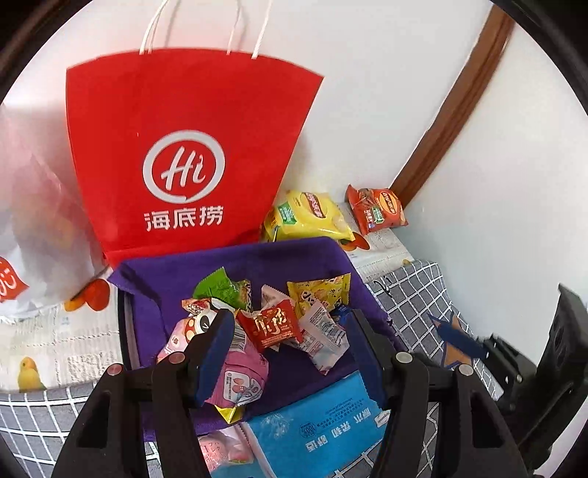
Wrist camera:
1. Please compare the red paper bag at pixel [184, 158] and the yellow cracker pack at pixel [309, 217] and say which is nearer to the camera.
The red paper bag
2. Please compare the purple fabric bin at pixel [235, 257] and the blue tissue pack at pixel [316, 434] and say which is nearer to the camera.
The blue tissue pack
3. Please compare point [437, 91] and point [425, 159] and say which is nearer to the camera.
Point [437, 91]
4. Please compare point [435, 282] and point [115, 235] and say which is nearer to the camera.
Point [115, 235]
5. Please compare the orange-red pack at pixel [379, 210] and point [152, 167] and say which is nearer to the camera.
Point [152, 167]
